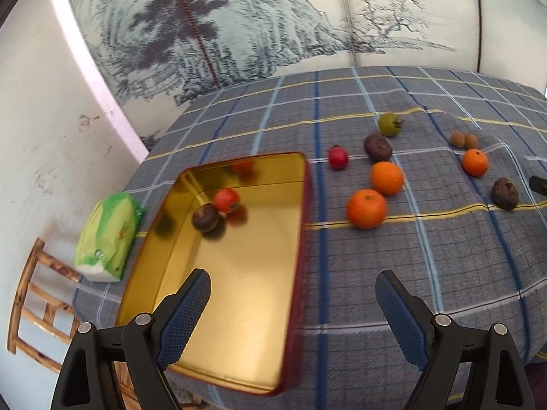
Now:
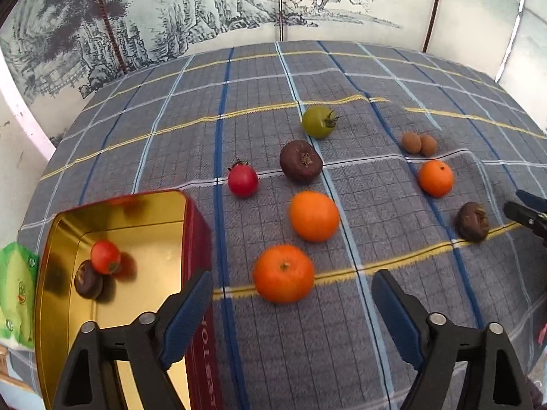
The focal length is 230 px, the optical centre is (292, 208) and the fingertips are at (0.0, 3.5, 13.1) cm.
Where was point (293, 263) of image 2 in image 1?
[374, 196]
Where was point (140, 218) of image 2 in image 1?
[253, 181]
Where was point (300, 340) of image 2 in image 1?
[375, 258]
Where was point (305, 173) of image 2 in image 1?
[381, 154]
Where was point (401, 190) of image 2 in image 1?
[448, 169]
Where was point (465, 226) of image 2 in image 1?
[497, 193]
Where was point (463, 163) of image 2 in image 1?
[499, 155]
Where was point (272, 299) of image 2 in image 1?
[357, 222]
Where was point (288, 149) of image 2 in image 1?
[368, 139]
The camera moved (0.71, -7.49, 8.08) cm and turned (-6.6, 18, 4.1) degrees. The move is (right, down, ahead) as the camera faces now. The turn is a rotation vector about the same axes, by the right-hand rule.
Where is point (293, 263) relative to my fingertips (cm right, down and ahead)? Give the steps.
Match in image 1: (374, 196)
Lens distortion: small
Without the rotation = (374, 196) rotated by (6.6, -18, -4.1) degrees = (297, 167)
Disparity in y = 167 − 263 = -96 px
Pixels from centre = 167 − 208 = -41 px
Depth = (focal length × move down − pixels from centre × move ahead) ÷ disparity = (230 × (-7.49) − (-41) × 8.08) ÷ (-96) = (-1722.7 − (-331.28)) ÷ (-96) = -1391.42 ÷ (-96) = 14.5 cm
Right of the camera = (x − centre x) × depth ÷ focal length = (293 − 292) × 14.5 ÷ 230 = 0.1 cm
Down from the camera = (y − centre y) × depth ÷ focal length = (263 − 208) × 14.5 ÷ 230 = 3.5 cm
From the fingertips = (right, down, depth) − fingertips = (0.1, 3.5, 14.5) − (0.0, 3.5, 13.1) = (0.1, 0.0, 1.4) cm
Would closing now pinch that exact spot? maybe
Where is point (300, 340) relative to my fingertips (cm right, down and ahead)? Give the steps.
Match in image 1: (375, 258)
Lens distortion: too large to triangulate
Depth ≈ 14.4 cm
Right of the camera ≈ 0.6 cm
Down from the camera ≈ 9.4 cm
From the fingertips = (right, down, depth) − fingertips = (0.6, 9.4, 14.4) − (0.0, 3.5, 13.1) = (0.6, 5.9, 1.3) cm
Would closing now pinch that exact spot? no
